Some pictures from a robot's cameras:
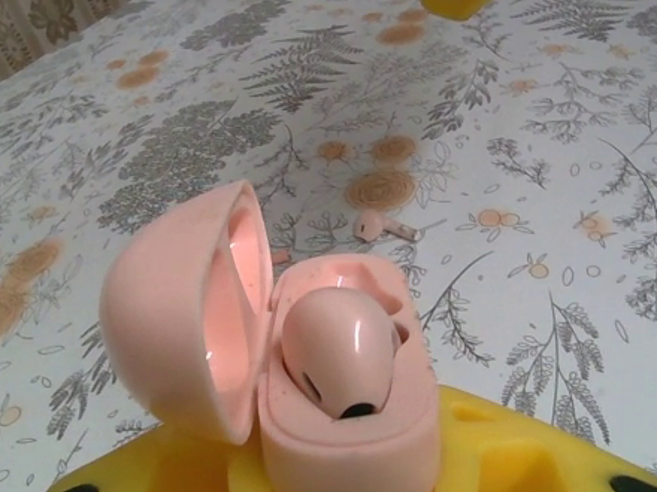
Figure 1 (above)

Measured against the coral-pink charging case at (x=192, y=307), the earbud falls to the right in the image.
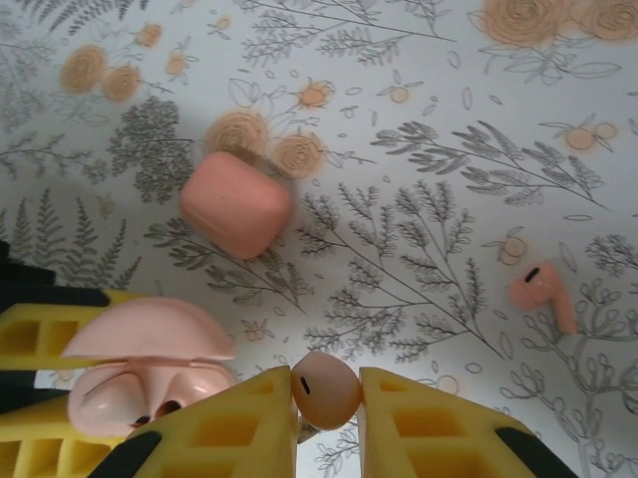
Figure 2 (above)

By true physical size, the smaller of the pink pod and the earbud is the earbud.
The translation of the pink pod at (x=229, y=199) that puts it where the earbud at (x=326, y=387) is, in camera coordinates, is 48 millimeters to the right, 51 millimeters down and 116 millimeters back.
